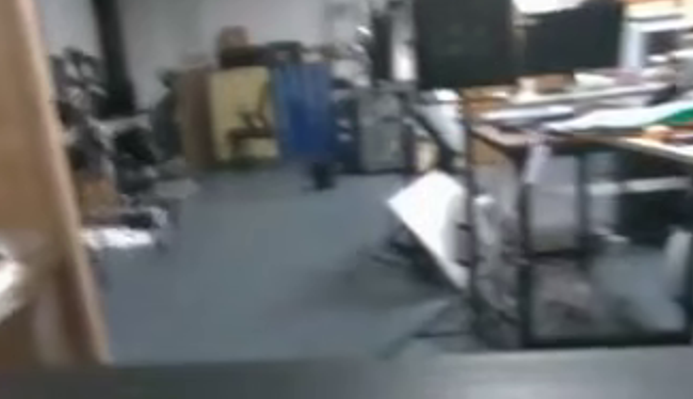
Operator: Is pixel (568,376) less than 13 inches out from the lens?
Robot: no
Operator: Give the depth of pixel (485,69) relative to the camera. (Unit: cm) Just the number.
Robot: 227.1
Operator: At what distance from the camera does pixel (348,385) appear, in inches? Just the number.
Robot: 24.9
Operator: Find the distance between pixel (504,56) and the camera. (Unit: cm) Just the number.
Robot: 222.9
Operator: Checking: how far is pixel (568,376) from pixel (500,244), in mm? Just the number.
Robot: 2831
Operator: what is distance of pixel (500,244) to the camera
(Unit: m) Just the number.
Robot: 3.388
